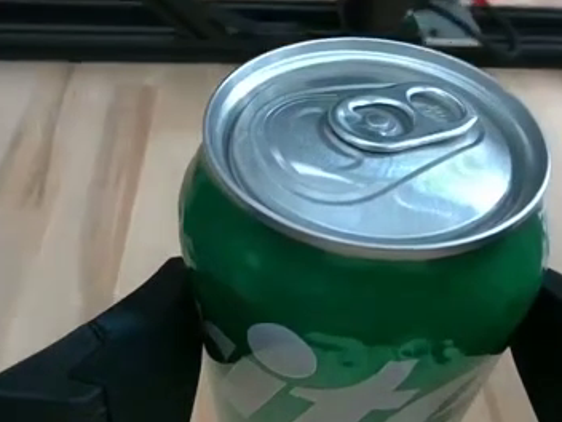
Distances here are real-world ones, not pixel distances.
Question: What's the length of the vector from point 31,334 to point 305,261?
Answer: 9.4 inches

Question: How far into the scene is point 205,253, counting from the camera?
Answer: 3.1 inches

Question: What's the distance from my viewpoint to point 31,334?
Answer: 10.4 inches

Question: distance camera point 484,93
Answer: 3.4 inches

